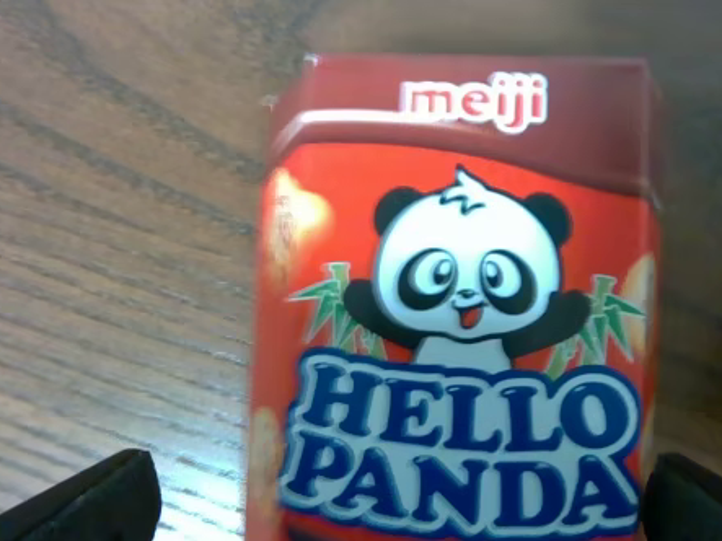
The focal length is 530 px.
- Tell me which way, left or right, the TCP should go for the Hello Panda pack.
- Right.
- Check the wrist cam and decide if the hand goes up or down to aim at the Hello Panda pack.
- Up.
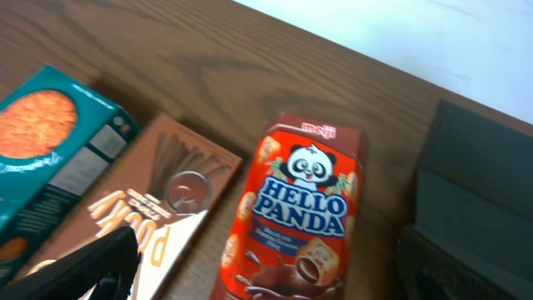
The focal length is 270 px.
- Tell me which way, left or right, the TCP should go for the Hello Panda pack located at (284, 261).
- Right.
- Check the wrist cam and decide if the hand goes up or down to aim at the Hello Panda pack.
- Down.
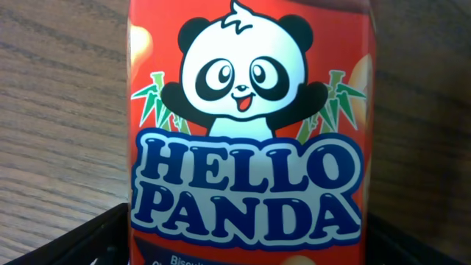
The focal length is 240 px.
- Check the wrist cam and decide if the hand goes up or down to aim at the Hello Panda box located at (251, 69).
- Up.
